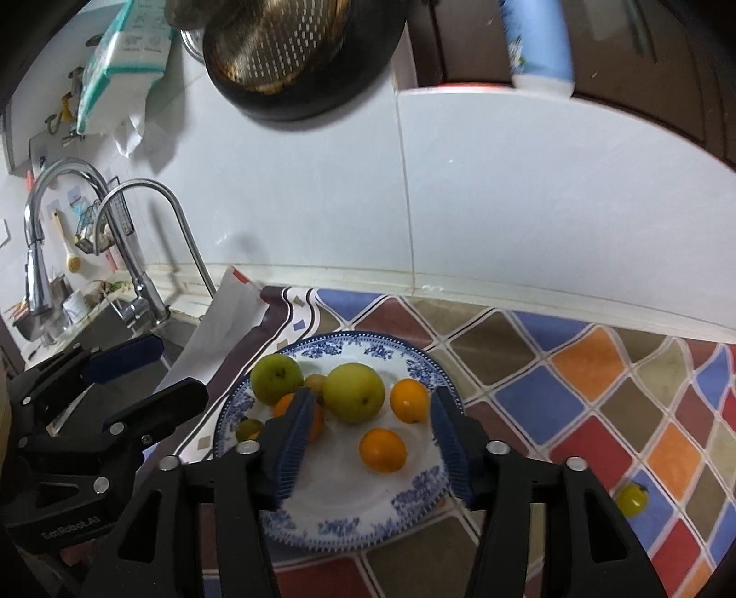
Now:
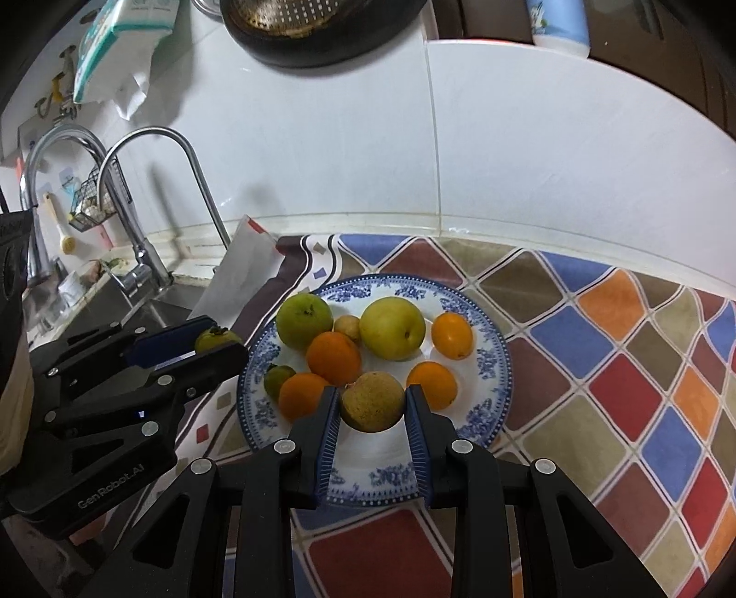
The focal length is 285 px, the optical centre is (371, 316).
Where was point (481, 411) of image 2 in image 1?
[428, 478]
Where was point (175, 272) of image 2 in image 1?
[172, 306]
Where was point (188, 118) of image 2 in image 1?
[182, 161]
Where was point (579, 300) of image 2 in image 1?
[553, 359]
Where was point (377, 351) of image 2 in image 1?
[337, 414]
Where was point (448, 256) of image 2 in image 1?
[419, 316]
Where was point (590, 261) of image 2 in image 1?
[568, 319]
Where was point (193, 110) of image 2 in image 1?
[186, 153]
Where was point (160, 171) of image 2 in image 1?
[159, 208]
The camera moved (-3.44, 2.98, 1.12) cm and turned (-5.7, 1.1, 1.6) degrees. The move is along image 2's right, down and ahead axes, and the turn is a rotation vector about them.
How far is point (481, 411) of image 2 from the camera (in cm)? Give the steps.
Same point in image 1: (428, 478)
Lens distortion: too large to triangulate
Depth by eye ≈ 17.2 cm
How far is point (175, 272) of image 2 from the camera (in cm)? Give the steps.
Same point in image 1: (172, 306)
Lens distortion: too large to triangulate
Depth by eye ≈ 44.7 cm
